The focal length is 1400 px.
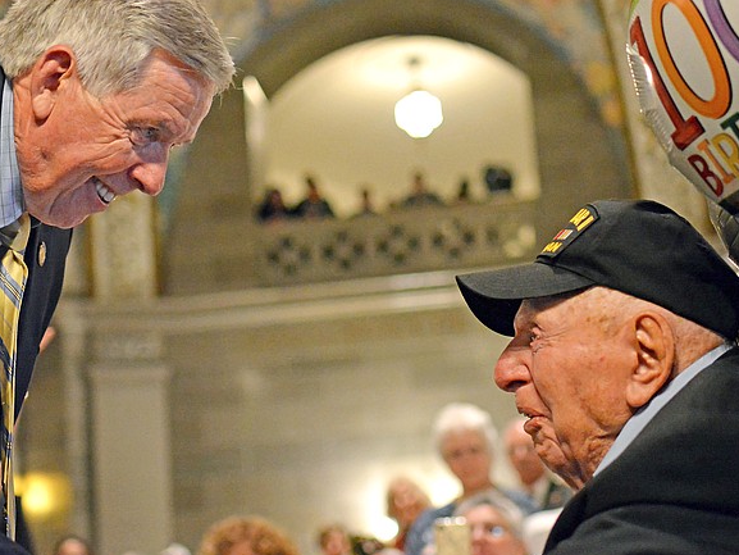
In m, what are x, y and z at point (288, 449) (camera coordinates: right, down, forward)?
(-0.85, 1.80, 14.65)

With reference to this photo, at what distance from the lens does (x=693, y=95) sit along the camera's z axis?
2058 millimetres

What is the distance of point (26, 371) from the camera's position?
2715mm

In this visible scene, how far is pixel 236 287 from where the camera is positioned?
49.5 feet

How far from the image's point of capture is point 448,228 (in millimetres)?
15411

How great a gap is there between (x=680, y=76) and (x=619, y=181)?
12.7 m

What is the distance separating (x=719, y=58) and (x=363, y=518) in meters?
12.9

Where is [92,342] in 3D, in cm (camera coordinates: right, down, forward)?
(-282, 67, 1422)

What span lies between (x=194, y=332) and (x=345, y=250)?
1925 millimetres

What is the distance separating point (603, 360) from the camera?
216cm

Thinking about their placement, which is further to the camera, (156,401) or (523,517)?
(156,401)

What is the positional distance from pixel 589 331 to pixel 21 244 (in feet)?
3.35

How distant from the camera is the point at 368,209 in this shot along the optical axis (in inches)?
620

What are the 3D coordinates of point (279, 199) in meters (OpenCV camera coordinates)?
(-1.01, -0.88, 15.83)

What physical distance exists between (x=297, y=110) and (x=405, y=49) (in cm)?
207

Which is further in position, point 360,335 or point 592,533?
point 360,335

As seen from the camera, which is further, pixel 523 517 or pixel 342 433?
pixel 342 433

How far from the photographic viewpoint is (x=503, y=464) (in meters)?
14.0

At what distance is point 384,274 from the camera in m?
15.2

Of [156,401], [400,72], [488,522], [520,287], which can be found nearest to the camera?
[520,287]

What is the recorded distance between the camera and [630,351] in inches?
84.7

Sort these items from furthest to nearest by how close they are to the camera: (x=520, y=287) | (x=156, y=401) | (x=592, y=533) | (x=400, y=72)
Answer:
(x=400, y=72)
(x=156, y=401)
(x=520, y=287)
(x=592, y=533)

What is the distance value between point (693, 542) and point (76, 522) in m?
12.4
